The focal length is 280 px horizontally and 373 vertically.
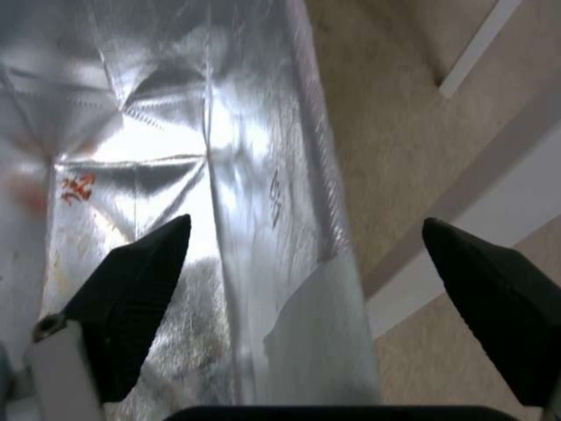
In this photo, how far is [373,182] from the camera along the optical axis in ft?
1.487

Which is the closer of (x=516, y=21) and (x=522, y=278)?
(x=522, y=278)

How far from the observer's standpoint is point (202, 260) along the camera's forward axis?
0.336 metres

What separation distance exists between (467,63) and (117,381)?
717 mm

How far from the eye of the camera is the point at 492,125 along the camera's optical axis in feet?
1.979

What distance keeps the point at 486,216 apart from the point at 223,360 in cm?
25.5

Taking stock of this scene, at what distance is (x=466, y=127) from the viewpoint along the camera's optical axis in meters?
0.577

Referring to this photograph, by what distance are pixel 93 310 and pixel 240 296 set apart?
0.265 meters

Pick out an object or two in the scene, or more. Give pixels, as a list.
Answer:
- side wall [304,193]

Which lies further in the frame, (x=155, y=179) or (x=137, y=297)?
(x=155, y=179)

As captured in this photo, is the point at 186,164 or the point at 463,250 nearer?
the point at 463,250

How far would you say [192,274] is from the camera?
1.069 ft

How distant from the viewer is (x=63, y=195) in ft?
1.076

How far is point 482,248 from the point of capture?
0.090 m

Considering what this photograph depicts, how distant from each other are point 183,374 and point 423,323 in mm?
303

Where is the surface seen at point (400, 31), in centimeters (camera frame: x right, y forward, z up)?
(28.6, 67.8, 32.6)

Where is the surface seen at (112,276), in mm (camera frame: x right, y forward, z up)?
(-46, 77, -13)

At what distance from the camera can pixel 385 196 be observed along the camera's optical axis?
44.8 centimetres
